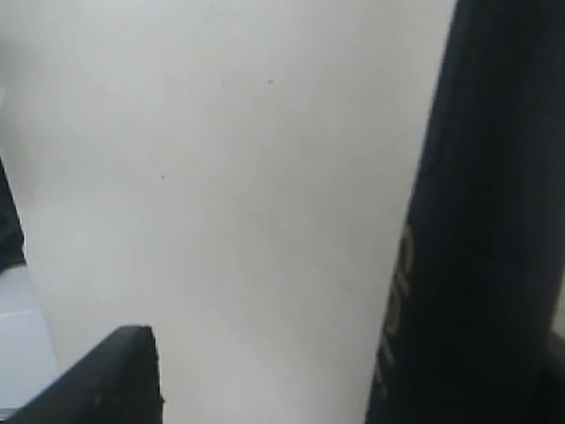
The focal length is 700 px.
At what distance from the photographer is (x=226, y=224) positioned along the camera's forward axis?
0.972 feet

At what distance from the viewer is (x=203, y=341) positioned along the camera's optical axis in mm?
301

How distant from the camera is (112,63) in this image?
1.516ft

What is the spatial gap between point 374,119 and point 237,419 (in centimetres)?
12.6

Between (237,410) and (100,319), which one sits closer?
(237,410)

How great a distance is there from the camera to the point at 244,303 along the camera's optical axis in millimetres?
274

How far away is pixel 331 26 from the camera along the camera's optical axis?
0.802 feet

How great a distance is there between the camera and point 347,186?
226mm

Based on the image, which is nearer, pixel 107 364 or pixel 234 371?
pixel 107 364

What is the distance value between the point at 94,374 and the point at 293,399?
0.484ft

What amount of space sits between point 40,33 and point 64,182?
208 mm

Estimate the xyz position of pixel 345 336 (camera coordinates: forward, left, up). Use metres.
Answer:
(0.219, -0.020, -0.038)

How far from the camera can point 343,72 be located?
235 mm

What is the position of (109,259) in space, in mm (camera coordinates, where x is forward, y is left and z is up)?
(418, 100, -27)

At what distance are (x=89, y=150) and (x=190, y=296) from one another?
0.202 metres

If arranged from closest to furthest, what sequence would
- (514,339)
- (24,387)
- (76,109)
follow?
(514,339)
(76,109)
(24,387)

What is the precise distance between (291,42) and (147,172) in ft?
0.472

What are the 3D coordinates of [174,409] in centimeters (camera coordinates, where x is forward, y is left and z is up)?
(31.6, 4.7, -8.6)

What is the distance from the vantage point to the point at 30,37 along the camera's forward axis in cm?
69.7

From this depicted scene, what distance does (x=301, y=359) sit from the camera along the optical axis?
0.778ft

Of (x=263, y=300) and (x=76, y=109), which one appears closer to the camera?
(x=263, y=300)

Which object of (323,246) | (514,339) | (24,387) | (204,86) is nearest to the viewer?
(514,339)

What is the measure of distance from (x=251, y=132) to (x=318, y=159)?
0.053 meters
